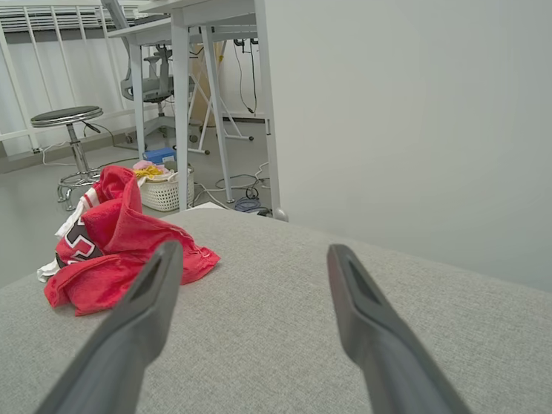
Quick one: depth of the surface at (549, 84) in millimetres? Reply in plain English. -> 484 mm.
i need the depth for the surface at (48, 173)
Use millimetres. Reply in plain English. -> The camera is 2602 mm from the surface at (48, 173).
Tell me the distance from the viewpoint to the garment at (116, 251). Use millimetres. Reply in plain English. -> Maybe 366 mm.
